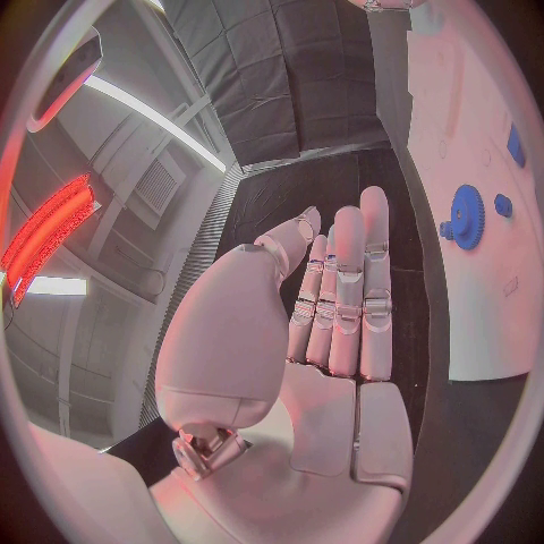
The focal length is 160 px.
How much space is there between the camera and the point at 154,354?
1156mm

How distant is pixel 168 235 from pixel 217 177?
0.835m

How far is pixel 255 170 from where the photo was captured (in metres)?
1.310

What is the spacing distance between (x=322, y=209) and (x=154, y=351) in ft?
5.756

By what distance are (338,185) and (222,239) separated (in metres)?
0.860

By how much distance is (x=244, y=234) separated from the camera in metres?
1.020

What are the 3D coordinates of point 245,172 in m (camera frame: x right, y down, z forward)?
(-0.285, -0.796, 1.382)

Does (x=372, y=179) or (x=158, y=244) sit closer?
(x=372, y=179)

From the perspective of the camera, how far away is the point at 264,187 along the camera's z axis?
112.8cm

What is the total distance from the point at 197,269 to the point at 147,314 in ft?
2.306

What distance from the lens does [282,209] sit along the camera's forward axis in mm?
958

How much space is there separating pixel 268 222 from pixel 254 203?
23.6cm

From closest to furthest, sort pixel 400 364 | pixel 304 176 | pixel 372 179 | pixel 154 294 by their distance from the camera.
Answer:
pixel 400 364
pixel 372 179
pixel 304 176
pixel 154 294

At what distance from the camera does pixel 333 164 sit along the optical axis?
923 millimetres

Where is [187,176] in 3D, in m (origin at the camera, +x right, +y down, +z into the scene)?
(-1.051, -0.947, 1.554)

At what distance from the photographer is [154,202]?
1.301 metres

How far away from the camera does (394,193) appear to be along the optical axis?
68.1cm

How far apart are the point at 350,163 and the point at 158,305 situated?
75.54 inches

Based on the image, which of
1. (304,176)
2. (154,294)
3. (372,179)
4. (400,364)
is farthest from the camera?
(154,294)

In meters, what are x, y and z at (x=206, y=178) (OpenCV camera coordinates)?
(-0.847, -0.958, 1.689)

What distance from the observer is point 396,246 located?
2.033 feet

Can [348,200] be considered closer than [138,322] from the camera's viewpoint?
Yes

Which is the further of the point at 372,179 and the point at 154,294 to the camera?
the point at 154,294
